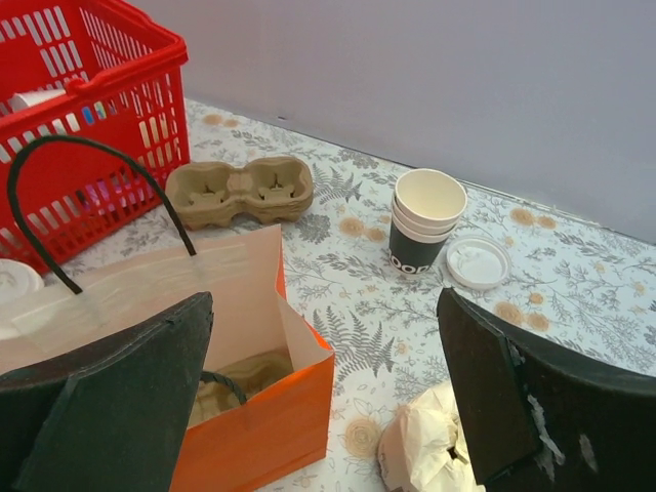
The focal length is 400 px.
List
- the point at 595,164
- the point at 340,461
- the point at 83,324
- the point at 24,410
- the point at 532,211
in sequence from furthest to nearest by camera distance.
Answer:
the point at 532,211 → the point at 595,164 → the point at 340,461 → the point at 83,324 → the point at 24,410

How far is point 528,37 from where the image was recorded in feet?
1.779

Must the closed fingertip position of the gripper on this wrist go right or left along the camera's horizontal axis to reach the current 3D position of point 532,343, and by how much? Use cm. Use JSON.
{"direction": "right", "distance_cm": 4.9}

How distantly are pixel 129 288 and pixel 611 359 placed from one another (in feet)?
1.886

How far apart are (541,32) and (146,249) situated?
630mm

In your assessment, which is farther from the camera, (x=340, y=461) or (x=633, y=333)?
(x=633, y=333)

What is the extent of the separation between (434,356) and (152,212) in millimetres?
480

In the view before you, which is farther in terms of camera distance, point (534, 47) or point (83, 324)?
point (534, 47)

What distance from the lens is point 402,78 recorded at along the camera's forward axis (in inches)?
25.84

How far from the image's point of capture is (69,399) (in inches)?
2.67

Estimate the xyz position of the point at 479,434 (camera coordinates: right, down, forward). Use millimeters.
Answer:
(42, 51, 110)

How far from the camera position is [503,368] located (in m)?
0.095

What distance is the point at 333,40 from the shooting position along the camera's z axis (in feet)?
2.158

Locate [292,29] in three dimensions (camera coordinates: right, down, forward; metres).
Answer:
(-0.060, -0.372, 0.673)

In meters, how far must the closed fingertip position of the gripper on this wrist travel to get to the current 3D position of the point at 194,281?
0.175

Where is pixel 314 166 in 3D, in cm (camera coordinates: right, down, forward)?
(-2.6, -15.2, 73.1)

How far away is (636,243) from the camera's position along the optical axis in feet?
2.132

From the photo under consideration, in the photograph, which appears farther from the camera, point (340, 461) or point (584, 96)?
point (584, 96)

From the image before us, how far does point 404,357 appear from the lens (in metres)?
0.510

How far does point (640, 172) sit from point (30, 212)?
0.848 metres

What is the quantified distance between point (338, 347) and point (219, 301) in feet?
0.762

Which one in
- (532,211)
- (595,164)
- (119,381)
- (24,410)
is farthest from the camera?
(532,211)

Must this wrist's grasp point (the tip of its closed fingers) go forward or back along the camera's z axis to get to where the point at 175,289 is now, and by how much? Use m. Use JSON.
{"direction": "forward", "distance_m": 0.145}

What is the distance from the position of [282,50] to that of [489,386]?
73.1cm

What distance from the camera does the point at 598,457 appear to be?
0.205 feet

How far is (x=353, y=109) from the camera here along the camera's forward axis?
0.735 m

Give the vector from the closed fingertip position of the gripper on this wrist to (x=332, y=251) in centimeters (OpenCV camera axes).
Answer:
(0.8, -1.7, 46.2)
